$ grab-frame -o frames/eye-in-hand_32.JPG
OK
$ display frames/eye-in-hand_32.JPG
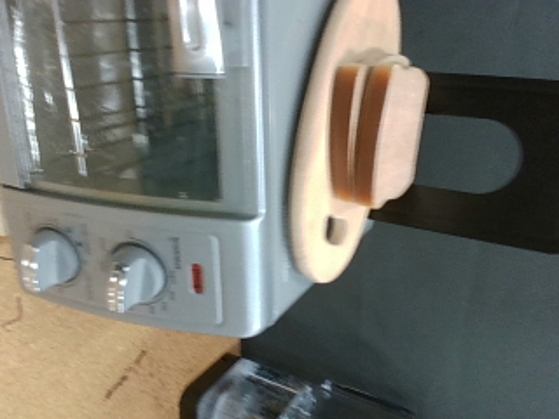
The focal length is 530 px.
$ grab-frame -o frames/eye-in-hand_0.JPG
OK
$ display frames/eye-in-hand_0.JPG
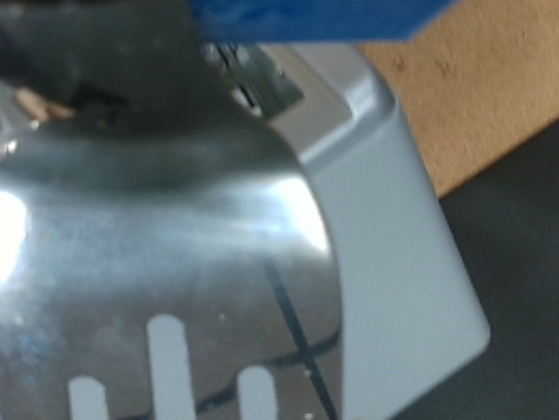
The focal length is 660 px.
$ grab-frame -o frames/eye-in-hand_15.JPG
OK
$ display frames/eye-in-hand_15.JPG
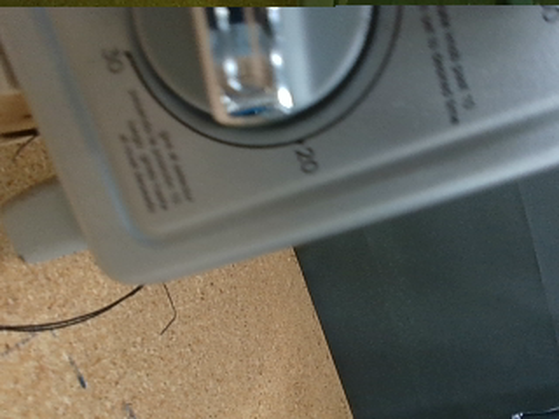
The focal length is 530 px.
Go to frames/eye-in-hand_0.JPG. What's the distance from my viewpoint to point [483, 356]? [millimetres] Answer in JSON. {"answer_mm": 534}
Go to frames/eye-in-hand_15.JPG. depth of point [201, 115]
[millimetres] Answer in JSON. {"answer_mm": 87}
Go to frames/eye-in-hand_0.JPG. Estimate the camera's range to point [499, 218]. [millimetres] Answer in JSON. {"answer_mm": 619}
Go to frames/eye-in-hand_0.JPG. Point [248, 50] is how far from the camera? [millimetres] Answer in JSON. {"answer_mm": 316}
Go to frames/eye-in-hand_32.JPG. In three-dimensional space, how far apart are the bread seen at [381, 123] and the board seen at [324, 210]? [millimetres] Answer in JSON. {"answer_mm": 64}
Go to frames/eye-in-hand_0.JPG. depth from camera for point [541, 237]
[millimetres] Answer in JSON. {"answer_mm": 589}
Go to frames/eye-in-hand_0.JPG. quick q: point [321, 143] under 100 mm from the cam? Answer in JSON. {"answer": false}
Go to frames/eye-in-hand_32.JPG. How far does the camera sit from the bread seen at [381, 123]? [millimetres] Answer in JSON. {"answer_mm": 299}
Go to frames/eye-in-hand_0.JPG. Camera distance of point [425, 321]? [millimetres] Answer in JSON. {"answer_mm": 330}
